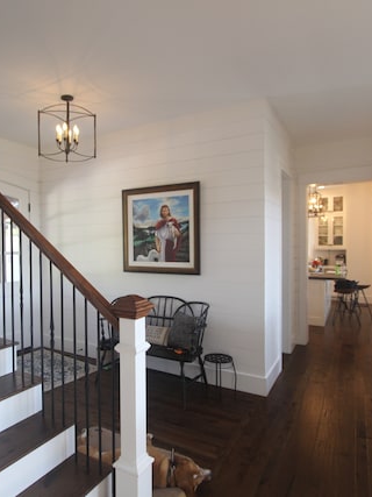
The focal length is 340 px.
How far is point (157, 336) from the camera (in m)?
3.68
